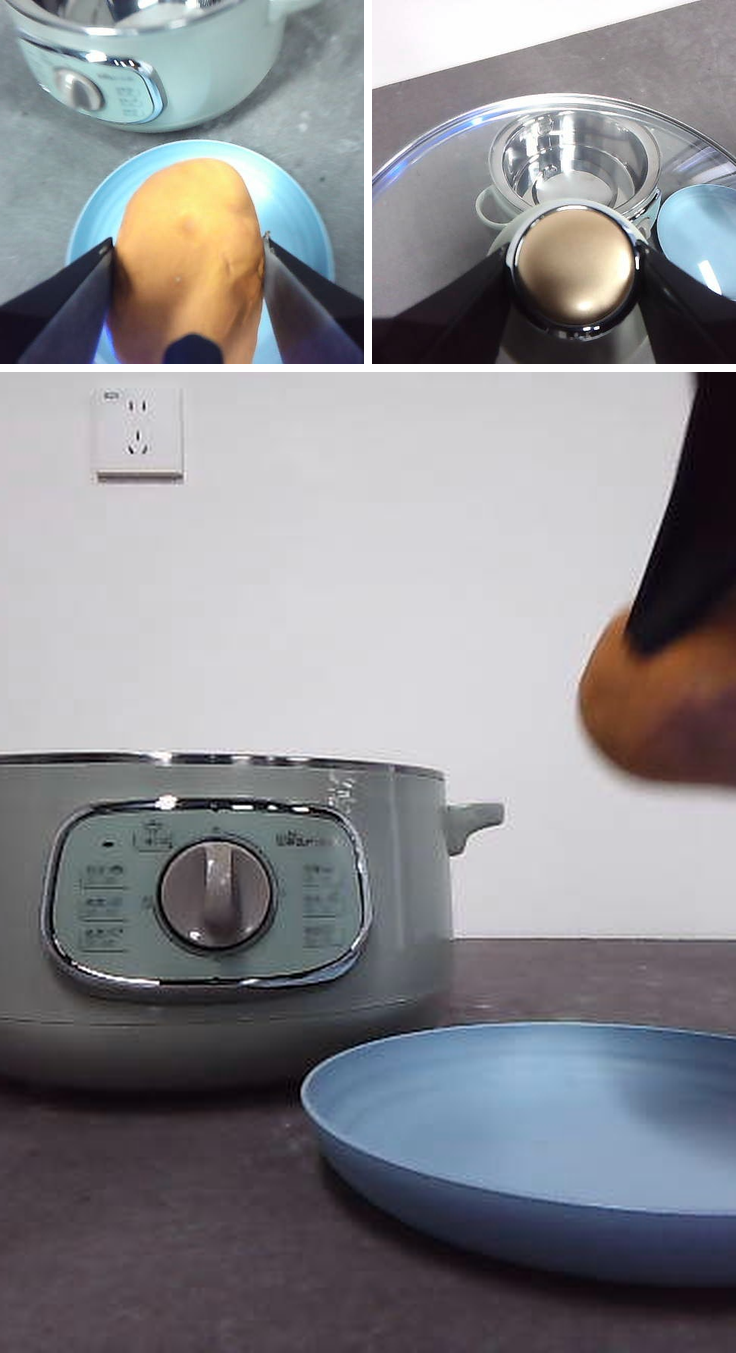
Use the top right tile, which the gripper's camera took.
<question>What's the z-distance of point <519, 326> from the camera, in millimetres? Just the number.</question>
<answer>113</answer>
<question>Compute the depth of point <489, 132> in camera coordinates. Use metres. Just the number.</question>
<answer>0.695</answer>
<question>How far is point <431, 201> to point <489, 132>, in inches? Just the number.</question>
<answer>7.2</answer>
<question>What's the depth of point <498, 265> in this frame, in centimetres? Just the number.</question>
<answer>10.9</answer>
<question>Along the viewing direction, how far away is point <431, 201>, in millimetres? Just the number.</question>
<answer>598</answer>
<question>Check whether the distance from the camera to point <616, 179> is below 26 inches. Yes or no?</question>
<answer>Yes.</answer>
